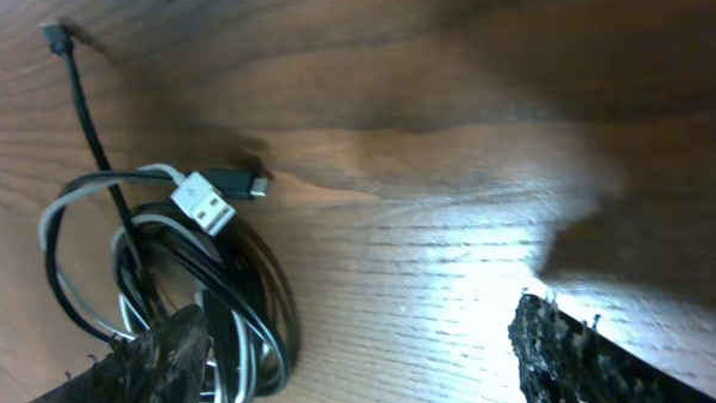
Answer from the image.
- which farther the surface at x=291, y=266 vs the surface at x=581, y=294: surface at x=291, y=266
- camera depth of the surface at x=590, y=278 (meters): 0.099
- camera range to the surface at x=655, y=128 (meters): 0.084
- farthest of the surface at x=35, y=219 and the surface at x=240, y=341: surface at x=35, y=219
- estimated depth of the surface at x=468, y=237 (meters): 0.113
